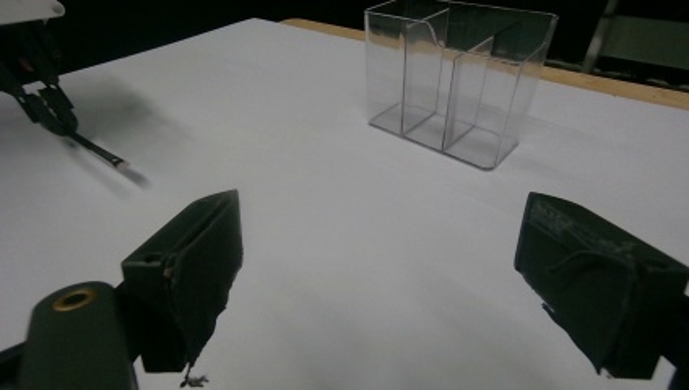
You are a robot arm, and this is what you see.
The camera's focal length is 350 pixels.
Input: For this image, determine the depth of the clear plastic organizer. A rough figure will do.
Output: 25 cm
